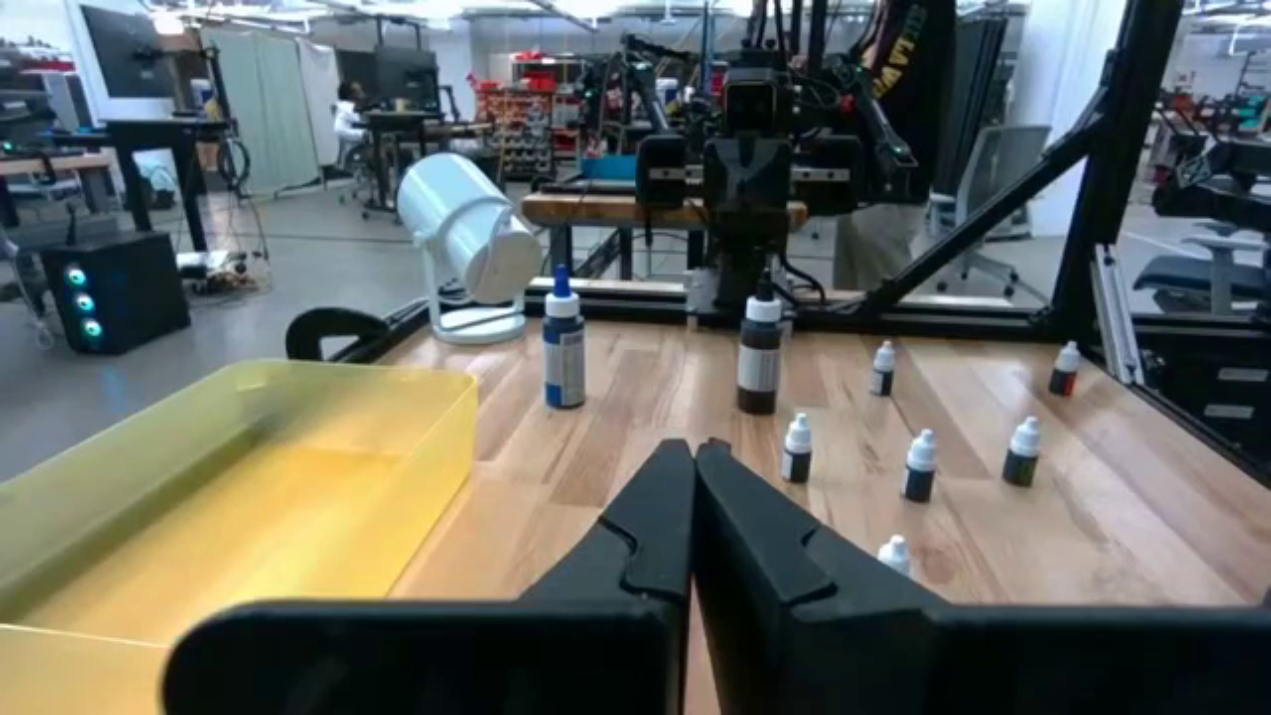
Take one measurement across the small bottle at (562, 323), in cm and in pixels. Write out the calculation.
Actual size ≈ 12.0 cm
Edge pixels: (560, 267), (566, 407)
Size in pixels = √((566 − 560)² + (407 − 267)²) = 140 px
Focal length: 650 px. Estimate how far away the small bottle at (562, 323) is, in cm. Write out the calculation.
Depth = focal length × actual size ÷ size in pixels = 650 × 12.0 ÷ 140 = 55.7 cm
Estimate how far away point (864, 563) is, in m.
0.066
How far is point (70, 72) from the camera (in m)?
2.917
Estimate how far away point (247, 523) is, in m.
0.399
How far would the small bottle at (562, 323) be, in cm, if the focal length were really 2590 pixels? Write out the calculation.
Depth = focal length × actual size ÷ size in pixels = 2590 × 12.0 ÷ 140 = 222.0 cm
